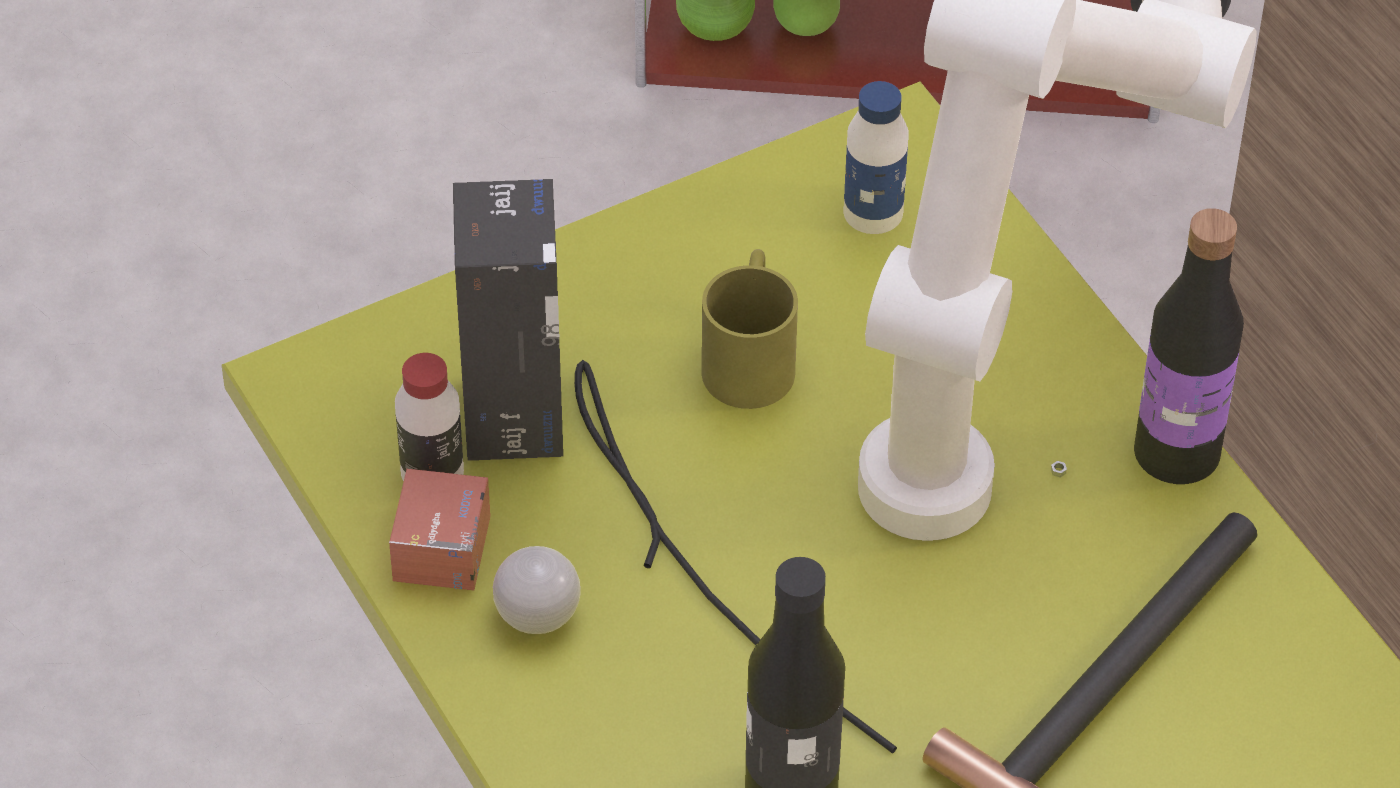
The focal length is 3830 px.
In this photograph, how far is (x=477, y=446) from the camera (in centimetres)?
262.3

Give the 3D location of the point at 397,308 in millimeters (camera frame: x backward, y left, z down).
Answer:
(-2723, 215, -61)

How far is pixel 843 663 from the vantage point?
2.353 meters

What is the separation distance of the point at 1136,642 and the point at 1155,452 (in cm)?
16.1

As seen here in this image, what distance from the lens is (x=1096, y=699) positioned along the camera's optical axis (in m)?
2.483

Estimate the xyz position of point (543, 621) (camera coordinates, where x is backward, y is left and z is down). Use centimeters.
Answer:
(-250.7, 10.3, 14.9)

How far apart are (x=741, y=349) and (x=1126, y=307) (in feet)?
4.100

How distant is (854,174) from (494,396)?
13.05 inches

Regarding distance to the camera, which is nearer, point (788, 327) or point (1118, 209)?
point (788, 327)

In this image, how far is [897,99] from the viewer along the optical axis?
2.691 m

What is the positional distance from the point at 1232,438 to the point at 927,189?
103.8 cm

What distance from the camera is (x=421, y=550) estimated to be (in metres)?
2.536

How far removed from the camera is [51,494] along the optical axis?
11.953ft

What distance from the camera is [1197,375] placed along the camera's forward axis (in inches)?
99.84

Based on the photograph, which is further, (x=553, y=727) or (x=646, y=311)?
(x=646, y=311)

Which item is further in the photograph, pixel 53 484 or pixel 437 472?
pixel 53 484

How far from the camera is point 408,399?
2553mm
